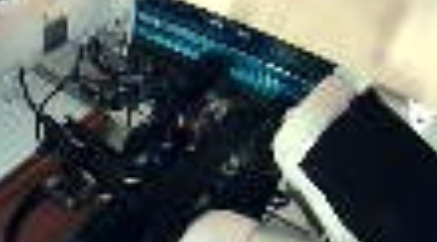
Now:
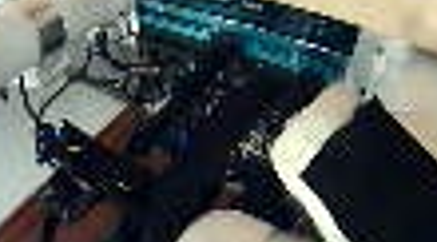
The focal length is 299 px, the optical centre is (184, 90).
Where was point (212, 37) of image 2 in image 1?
[200, 56]
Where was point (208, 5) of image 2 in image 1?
[199, 26]
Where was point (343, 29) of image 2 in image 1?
[317, 63]
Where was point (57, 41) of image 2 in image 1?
[59, 40]
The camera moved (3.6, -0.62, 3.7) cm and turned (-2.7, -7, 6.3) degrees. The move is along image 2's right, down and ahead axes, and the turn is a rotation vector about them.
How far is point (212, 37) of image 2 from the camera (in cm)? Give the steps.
Match in image 1: (200, 56)
Lens distortion: small
Without the rotation = (200, 56) rotated by (2.7, 7, -6.3) degrees = (233, 37)
Disparity in x = 233 - 212 = 21 px
Pixels from centre = 233 - 184 = 49 px
Depth = (focal length * move right - pixels from centre * move ahead) / disparity = (299 * 3.6 - 49 * 3.7) / 21 = (1076.4 - 181.3) / 21 = 895.1 / 21 = 42.6 cm
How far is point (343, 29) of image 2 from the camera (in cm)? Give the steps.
Match in image 1: (317, 63)
Lens distortion: too large to triangulate
Depth by eye ≈ 30.5 cm
